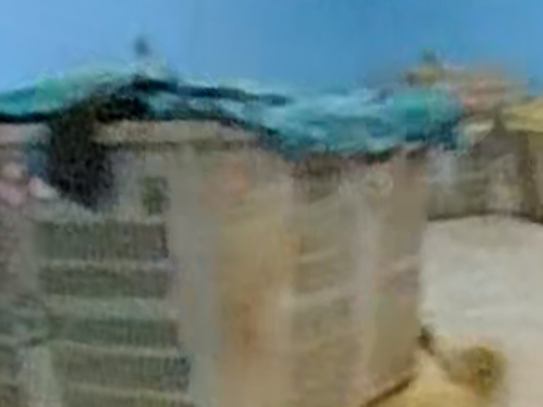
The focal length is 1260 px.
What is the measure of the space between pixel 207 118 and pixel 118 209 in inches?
6.33

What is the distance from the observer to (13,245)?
1.55 meters

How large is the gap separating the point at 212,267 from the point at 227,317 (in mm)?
59

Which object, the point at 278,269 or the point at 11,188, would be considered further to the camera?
the point at 11,188

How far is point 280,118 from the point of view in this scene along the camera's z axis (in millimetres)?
1327

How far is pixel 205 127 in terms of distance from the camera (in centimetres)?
136.7

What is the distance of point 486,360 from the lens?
171.3cm

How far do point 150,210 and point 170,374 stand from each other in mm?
191

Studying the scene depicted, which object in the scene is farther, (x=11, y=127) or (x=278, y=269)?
(x=11, y=127)

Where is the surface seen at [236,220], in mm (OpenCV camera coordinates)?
(-38, 18, 1381)

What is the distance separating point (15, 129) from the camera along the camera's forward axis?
1.55m

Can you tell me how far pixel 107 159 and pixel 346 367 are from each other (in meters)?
0.38

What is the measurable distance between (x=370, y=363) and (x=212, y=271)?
314 mm

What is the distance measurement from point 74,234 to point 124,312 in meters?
0.11

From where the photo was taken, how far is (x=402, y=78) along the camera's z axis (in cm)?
197.9

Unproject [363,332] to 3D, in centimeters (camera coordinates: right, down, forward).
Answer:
(11.4, 16.0, 155.5)

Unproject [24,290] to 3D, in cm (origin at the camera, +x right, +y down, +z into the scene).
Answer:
(-29.6, 10.4, 153.8)

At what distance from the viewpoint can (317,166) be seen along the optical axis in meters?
1.40

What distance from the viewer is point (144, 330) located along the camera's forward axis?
4.760 feet

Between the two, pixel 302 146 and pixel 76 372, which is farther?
pixel 76 372

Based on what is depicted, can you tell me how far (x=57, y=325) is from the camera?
150.3 cm
